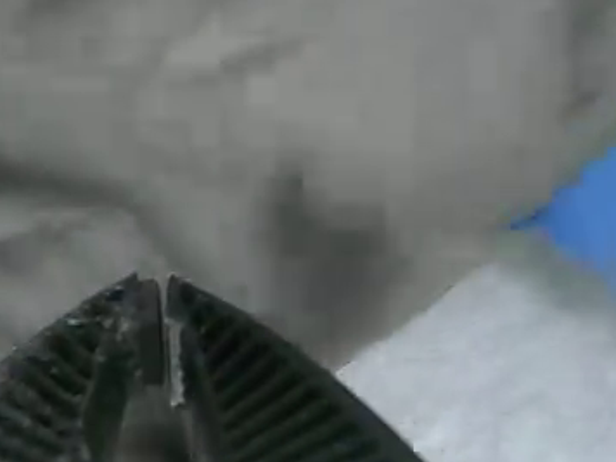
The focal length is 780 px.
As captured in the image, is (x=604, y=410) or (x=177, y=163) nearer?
(x=177, y=163)

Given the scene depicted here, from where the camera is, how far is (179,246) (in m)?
0.170

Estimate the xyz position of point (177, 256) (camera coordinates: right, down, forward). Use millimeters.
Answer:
(-29, 6, 171)

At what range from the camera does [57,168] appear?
0.527 feet

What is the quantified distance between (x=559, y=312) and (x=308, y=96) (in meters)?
0.086

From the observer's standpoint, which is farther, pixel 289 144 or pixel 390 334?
pixel 390 334

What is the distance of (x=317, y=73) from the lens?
6.29 inches

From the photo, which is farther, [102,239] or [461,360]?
[461,360]

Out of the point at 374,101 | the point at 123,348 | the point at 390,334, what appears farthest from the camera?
the point at 390,334

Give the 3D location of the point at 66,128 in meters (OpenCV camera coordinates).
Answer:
(-0.050, -0.021, 0.158)

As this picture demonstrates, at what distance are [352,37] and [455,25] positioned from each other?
0.069 feet

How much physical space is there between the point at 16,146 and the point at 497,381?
130mm

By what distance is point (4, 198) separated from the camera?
0.160 m

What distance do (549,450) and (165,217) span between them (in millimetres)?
122

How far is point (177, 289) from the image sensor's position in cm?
13.1

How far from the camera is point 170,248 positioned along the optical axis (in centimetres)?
17.0

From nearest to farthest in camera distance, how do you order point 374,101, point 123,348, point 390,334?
point 123,348, point 374,101, point 390,334

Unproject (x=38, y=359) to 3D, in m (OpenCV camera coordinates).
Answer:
(-0.037, 0.018, 0.106)

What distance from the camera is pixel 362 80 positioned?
0.527 ft

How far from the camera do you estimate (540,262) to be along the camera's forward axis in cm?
19.3

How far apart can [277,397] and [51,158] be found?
0.273ft

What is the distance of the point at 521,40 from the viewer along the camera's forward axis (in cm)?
16.4
